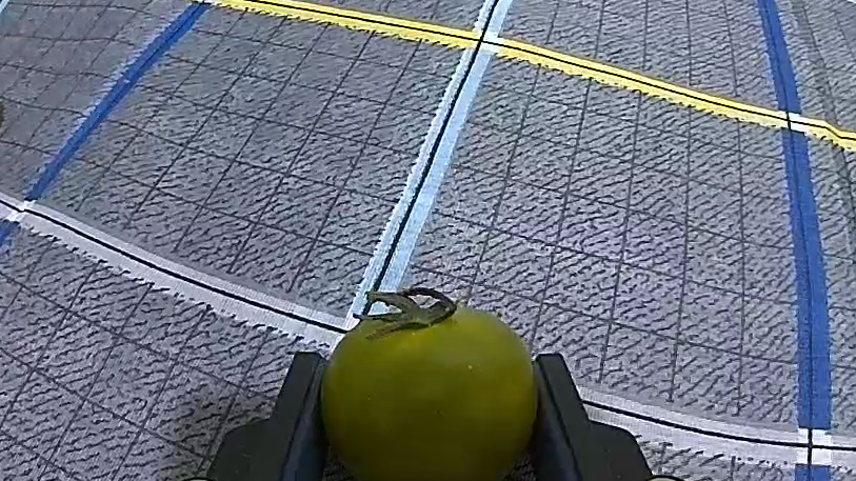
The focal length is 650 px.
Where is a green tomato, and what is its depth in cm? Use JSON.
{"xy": [425, 392], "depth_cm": 9.5}
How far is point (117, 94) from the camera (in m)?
0.188
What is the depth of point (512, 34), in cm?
20.7
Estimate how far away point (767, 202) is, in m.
0.160
